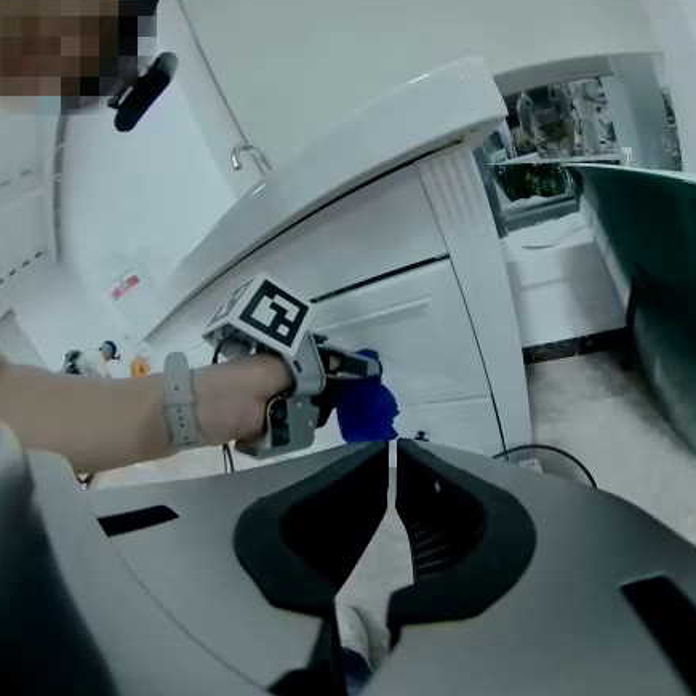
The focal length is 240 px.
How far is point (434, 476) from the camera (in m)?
0.074
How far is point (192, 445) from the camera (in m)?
0.141
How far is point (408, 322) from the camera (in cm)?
29.0
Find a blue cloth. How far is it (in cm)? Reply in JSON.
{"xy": [368, 410], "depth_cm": 27.0}
